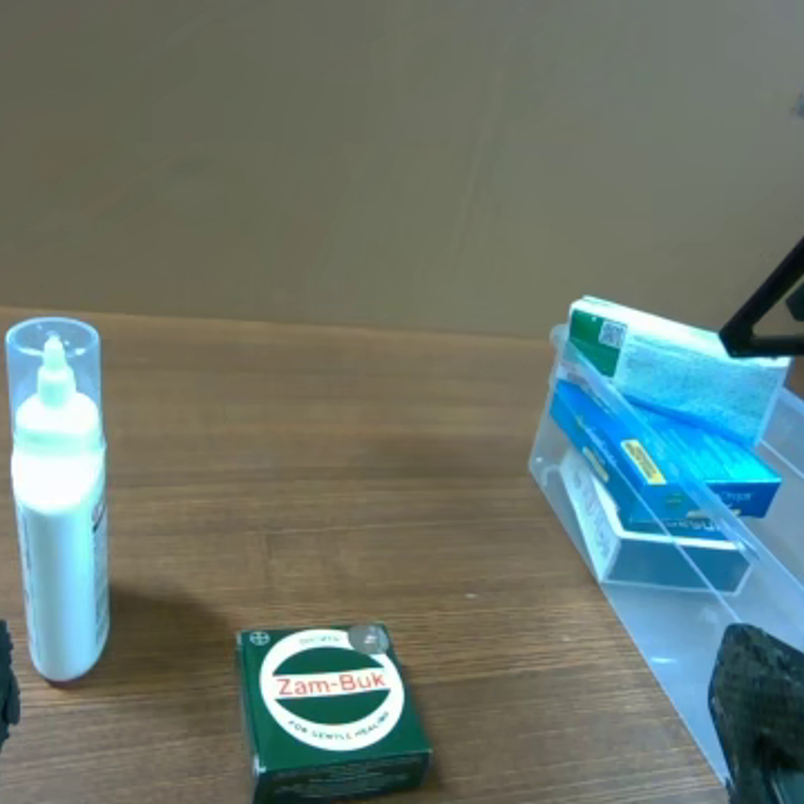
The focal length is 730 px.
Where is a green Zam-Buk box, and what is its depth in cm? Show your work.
Location: (338, 747)
Edges: (246, 721), (410, 701)
Span in pixels = √((410 - 246)² + (721 - 701)²) = 165 px
Physical span ≈ 6.3 cm
Distance = focal length × physical span / span in pixels = 730 × 6.3 / 165 = 27.9 cm
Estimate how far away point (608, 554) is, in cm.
38.5
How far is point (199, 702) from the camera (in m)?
0.29
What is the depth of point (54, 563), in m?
0.25
